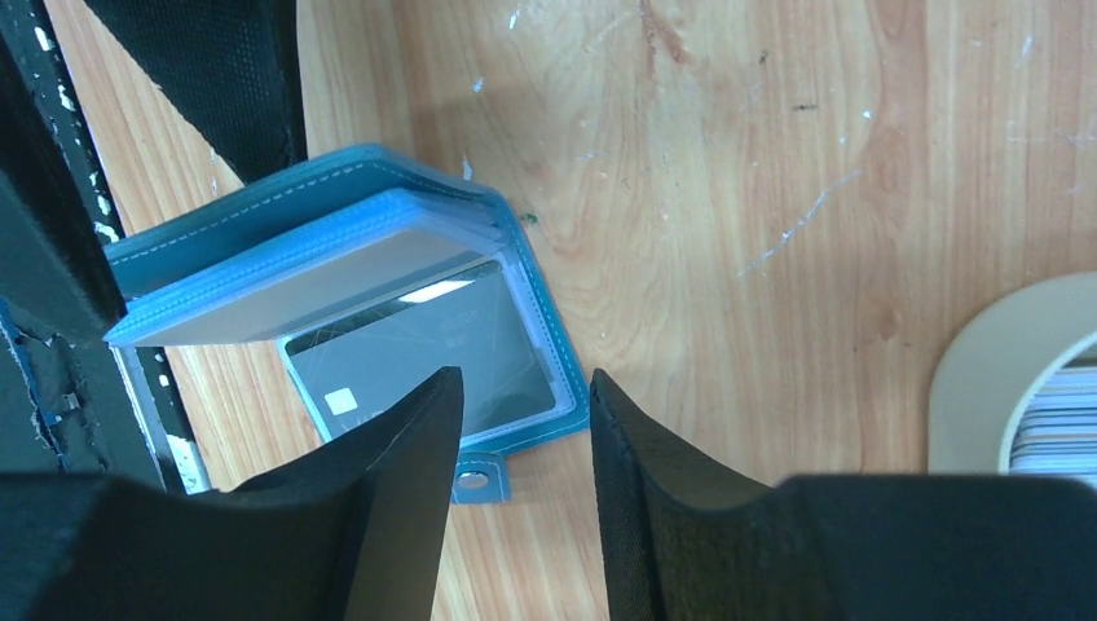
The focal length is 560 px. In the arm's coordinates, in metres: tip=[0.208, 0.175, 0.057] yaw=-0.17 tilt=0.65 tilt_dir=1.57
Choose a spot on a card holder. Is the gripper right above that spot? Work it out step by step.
Card holder: pixel (356, 261)
Spot straight below the gripper: (540, 340)
Gap right in the image: about -0.033 m
Gap up in the image: about 0.035 m
Image right, in the arm's axes = (cos(yaw), sin(yaw)) = (cos(-0.17), sin(-0.17)) = (0.986, -0.169)
Image up, in the arm's axes = (-sin(yaw), cos(yaw)) = (0.169, 0.986)
Move = gap right * image right + gap up * image up = -0.033 * (0.986, -0.169) + 0.035 * (0.169, 0.986) = (-0.027, 0.040) m
New position = tip + move = (0.208, 0.175) + (-0.027, 0.040) = (0.181, 0.215) m
Length of the move = sqrt((-0.027)^2 + 0.040^2) = 0.048 m
Lined up (within 0.02 m)? 0.048 >= 0.02, so no
